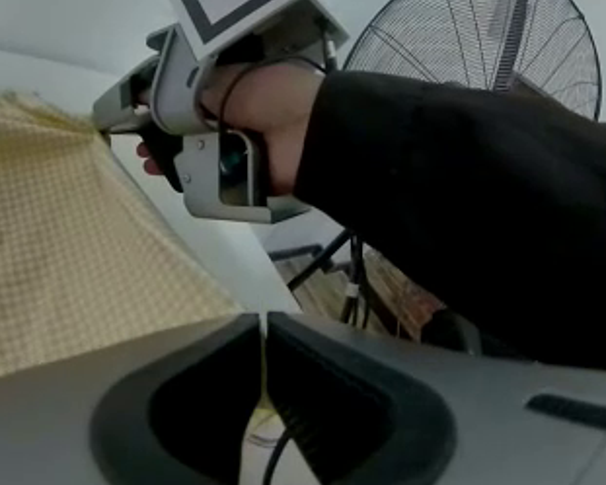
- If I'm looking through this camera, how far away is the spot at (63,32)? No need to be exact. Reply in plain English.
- Seen from the camera, the spot at (63,32) lies at a depth of 271 millimeters.
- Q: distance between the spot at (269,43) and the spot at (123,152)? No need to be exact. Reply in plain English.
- Taking depth into account, the spot at (269,43) and the spot at (123,152) are 241 millimeters apart.
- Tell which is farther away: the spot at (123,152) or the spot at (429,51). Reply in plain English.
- Ranking the spot at (123,152) and the spot at (429,51) by depth, the farther comes out as the spot at (429,51).
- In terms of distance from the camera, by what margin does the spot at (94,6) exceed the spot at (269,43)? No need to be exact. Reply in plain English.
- The depth gap between the spot at (269,43) and the farther spot at (94,6) is 129 millimeters.
